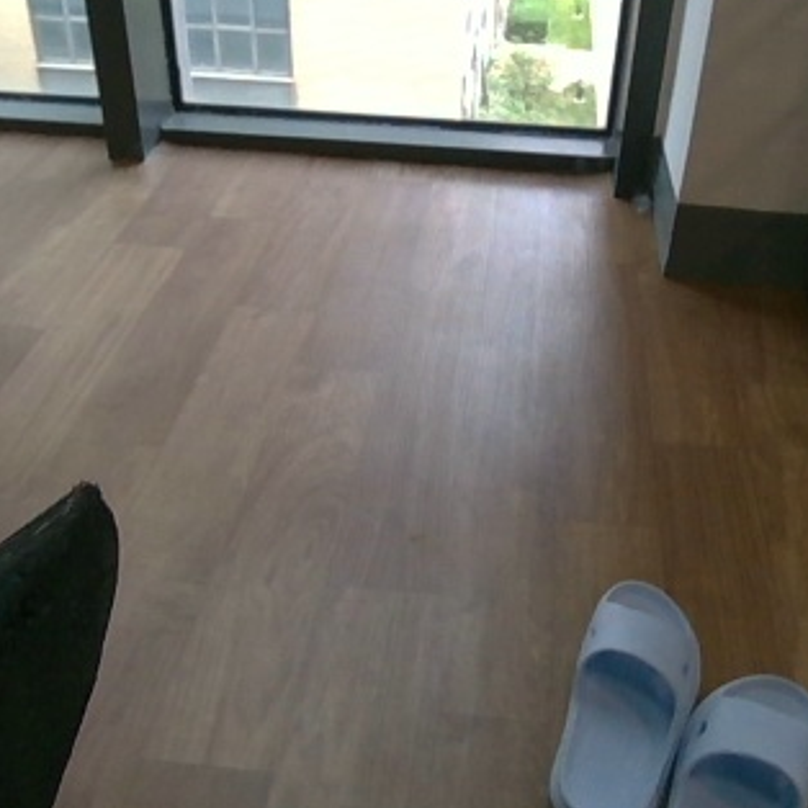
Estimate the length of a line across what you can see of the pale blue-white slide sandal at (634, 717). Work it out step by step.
True size ≈ 7.5 cm
Edges: (573, 697), (680, 733)
Size in pixels = sqrt((680 - 573)^2 + (733 - 697)^2) = 113 px
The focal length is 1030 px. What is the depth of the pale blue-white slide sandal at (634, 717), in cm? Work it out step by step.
Depth = focal length * true size / size in pixels = 1030 * 7.5 / 113 = 68.4 cm
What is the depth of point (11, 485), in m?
0.892
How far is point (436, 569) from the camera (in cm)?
81.7
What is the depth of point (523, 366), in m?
1.044
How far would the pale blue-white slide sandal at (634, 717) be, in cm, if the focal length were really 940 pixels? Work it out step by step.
Depth = focal length * true size / size in pixels = 940 * 7.5 / 113 = 62.4 cm
